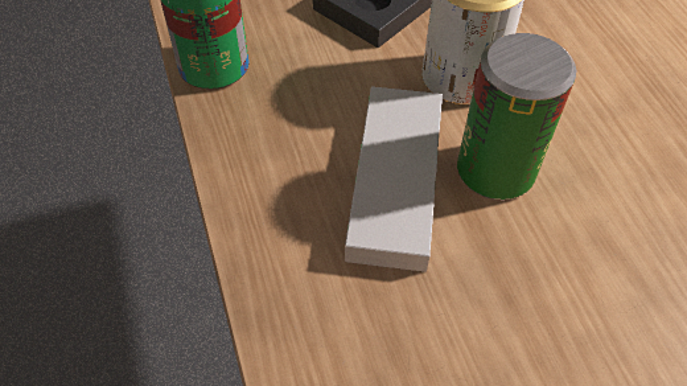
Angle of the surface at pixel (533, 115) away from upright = 0°
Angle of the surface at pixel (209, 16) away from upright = 0°
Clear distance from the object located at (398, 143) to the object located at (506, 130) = 1.8 cm
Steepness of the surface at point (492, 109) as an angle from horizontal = 90°
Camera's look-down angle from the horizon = 53°
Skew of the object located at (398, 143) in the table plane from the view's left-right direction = 82°
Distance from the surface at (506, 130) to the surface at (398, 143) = 10.2 cm
